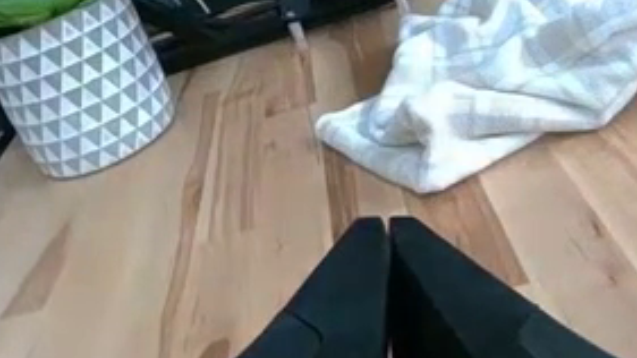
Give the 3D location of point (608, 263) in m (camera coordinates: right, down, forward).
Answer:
(0.131, 0.038, 0.335)

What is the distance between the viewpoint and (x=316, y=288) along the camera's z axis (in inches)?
3.25

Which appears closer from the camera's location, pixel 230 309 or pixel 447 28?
pixel 230 309

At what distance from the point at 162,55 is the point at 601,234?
52.1 cm

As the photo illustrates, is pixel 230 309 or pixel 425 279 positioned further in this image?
pixel 230 309

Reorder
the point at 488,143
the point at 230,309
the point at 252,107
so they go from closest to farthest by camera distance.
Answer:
the point at 230,309
the point at 488,143
the point at 252,107

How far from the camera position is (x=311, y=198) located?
46.4 cm

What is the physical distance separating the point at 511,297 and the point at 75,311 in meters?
0.40

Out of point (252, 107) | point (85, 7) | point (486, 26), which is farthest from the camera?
point (252, 107)

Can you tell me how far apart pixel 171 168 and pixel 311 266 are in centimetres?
20.1

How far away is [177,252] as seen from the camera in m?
0.46

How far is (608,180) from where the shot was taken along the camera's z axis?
385 millimetres

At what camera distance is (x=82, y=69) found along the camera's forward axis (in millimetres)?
566

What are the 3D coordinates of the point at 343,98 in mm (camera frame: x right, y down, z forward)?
(19, -64, 575)

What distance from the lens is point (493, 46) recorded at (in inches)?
19.65

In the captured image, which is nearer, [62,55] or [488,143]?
[488,143]

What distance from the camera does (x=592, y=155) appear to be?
0.41 m

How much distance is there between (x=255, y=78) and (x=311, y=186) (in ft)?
0.75

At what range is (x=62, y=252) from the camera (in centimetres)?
50.8

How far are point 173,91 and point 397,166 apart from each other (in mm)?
342

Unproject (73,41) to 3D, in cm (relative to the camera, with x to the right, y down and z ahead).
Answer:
(-18.7, -10.5, 55.7)

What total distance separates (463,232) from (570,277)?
0.07 metres

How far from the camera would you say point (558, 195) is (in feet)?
1.27
